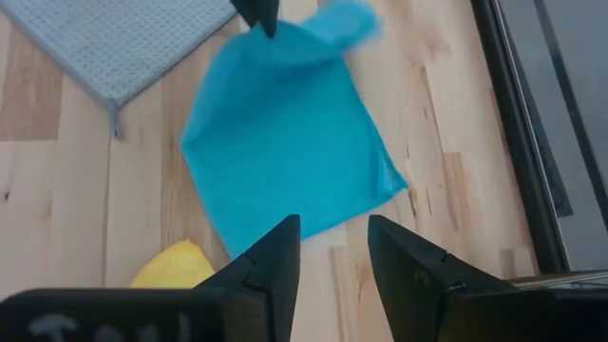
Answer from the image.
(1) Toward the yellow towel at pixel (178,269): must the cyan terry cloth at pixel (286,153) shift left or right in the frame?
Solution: left
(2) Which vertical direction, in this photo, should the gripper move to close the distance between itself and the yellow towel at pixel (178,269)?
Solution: down
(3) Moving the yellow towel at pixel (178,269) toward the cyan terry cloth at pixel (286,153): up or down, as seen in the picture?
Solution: up
